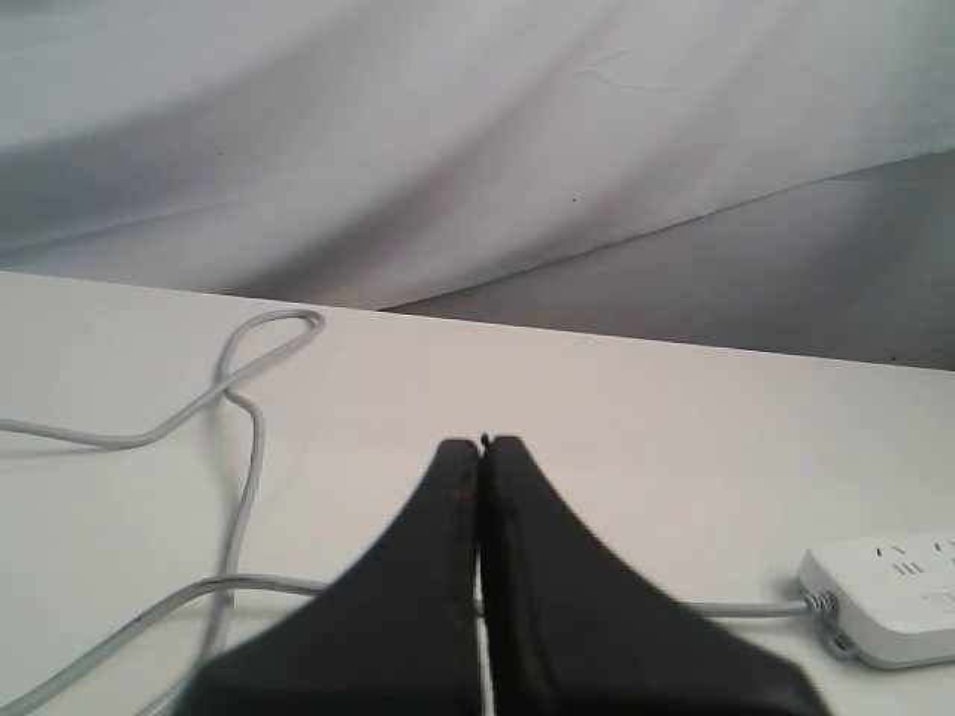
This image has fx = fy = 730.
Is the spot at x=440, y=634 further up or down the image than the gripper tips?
In the image, the spot at x=440, y=634 appears further down.
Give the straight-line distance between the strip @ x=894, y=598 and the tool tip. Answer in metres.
The fingertips are 0.365 m from the strip @ x=894, y=598.
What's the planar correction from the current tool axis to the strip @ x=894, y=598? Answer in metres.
To center the strip @ x=894, y=598 on the tool axis, the gripper moves 0.218 m right and 0.199 m down.
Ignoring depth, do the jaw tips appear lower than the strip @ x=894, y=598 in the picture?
No.
